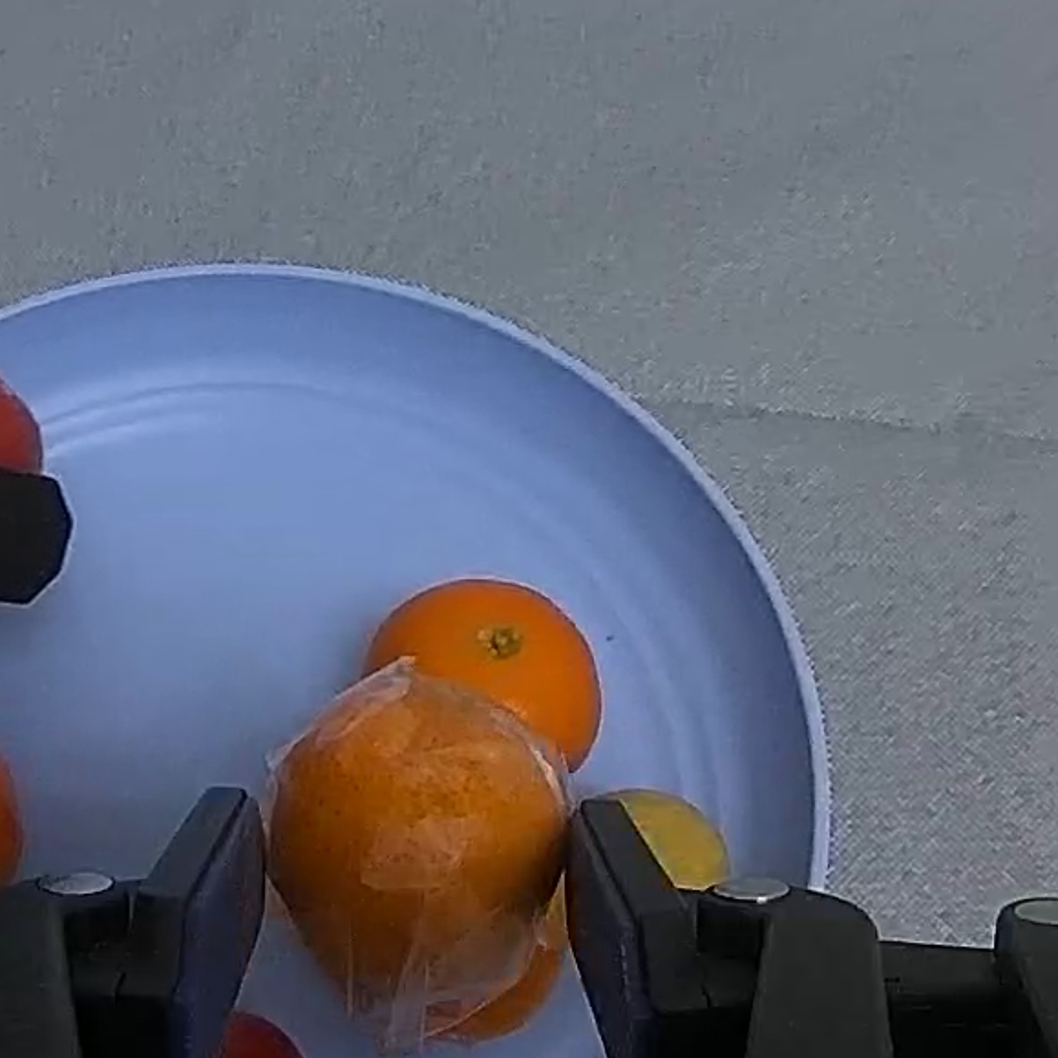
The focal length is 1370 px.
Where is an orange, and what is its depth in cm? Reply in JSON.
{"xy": [496, 638], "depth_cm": 21.2}
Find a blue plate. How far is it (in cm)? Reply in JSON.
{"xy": [271, 448], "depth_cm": 26.2}
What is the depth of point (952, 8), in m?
0.348
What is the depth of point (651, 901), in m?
0.106
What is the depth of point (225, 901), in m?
0.114
